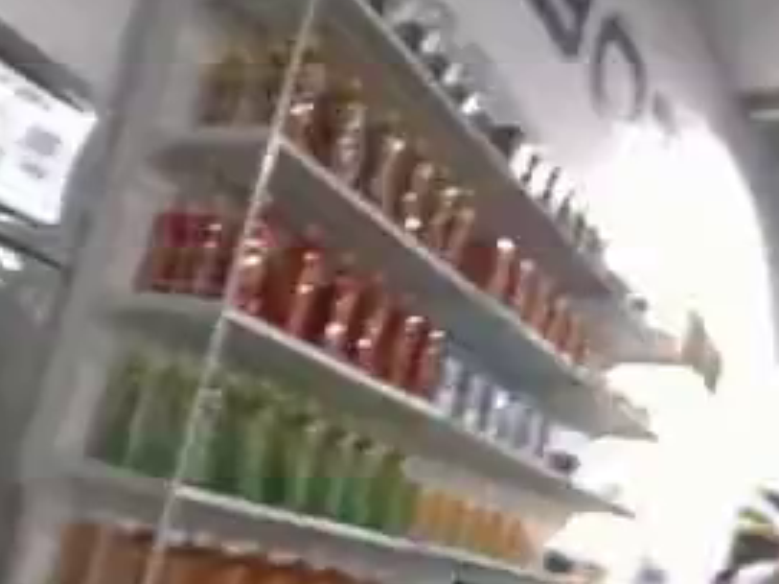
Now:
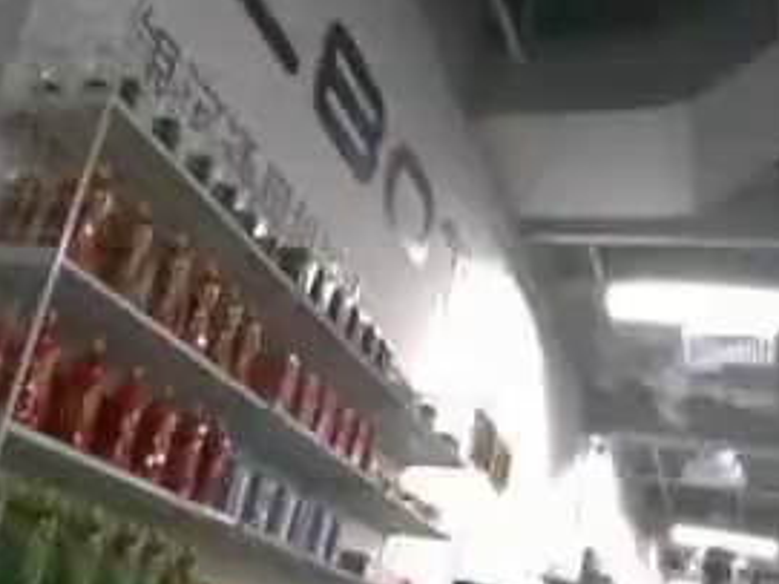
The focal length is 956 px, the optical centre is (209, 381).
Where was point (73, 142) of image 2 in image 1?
[279, 15]
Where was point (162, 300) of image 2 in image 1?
[372, 184]
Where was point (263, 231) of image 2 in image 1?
[474, 107]
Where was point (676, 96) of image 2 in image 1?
out of view
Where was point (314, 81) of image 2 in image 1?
out of view
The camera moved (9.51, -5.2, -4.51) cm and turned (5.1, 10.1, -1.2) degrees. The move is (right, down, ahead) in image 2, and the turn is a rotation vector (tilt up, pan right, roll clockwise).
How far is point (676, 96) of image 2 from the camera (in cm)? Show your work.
In image 1: out of view, so can't triangulate
Estimated depth: about 431.9 cm
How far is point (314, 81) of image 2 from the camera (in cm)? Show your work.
In image 1: out of view, so can't triangulate
Estimated depth: about 331.3 cm
